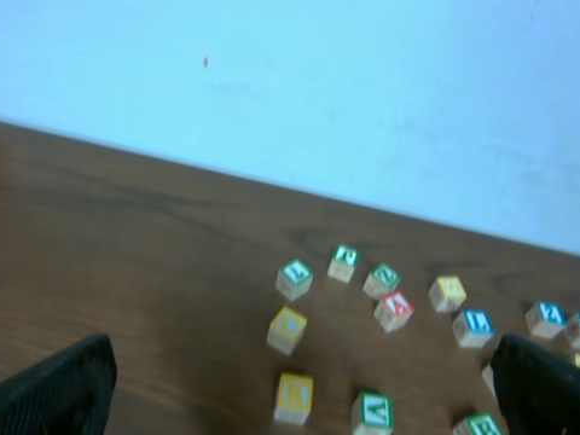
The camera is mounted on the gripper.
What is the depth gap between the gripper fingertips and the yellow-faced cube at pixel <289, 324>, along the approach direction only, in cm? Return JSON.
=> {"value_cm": 24.5}
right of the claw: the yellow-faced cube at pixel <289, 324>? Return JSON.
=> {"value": false}
